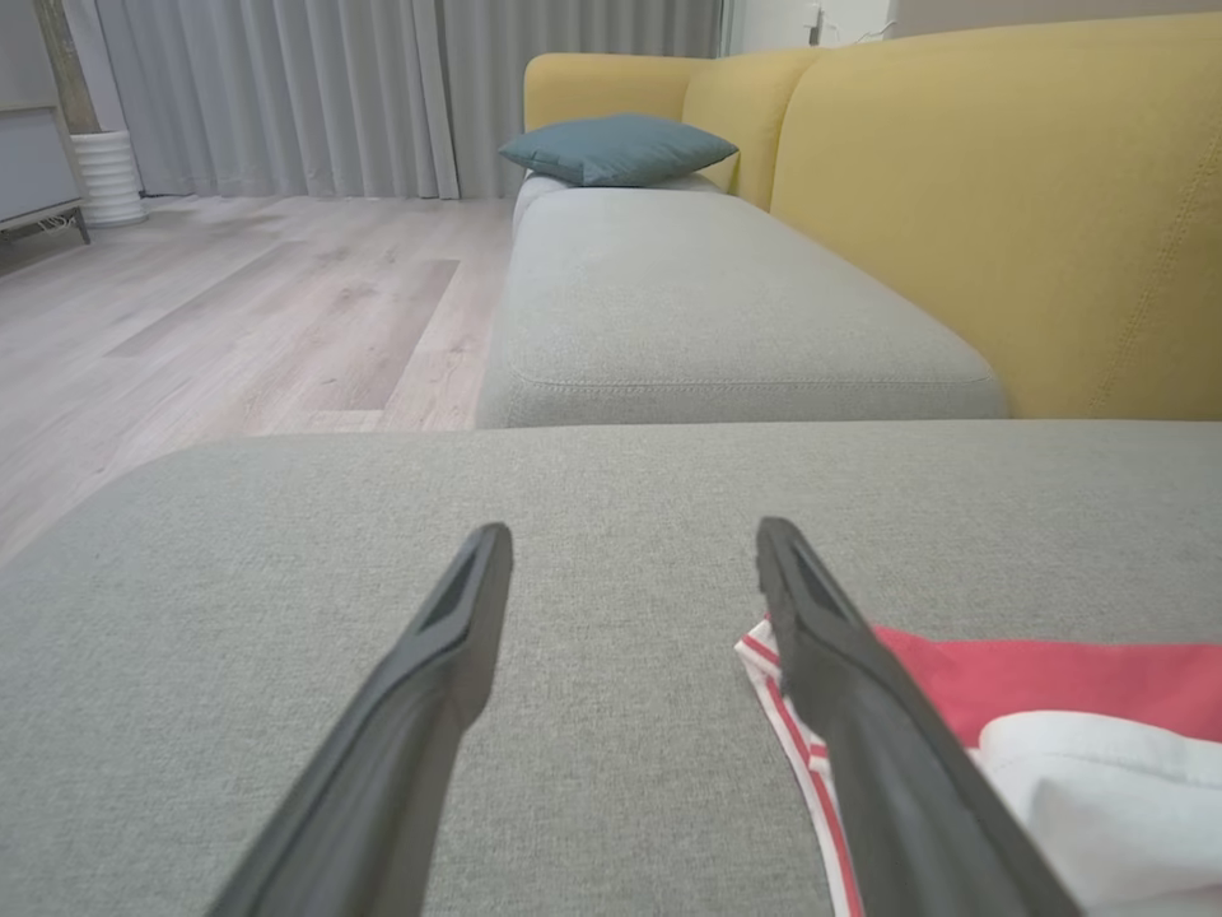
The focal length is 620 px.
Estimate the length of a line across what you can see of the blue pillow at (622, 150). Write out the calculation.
Actual span: about 65.8 cm
Edge pixels: (499, 150), (737, 150)
Span in the image = 737 - 499 = 238 px
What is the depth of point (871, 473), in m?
0.379
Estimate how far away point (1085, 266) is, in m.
0.600
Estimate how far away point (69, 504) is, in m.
0.943
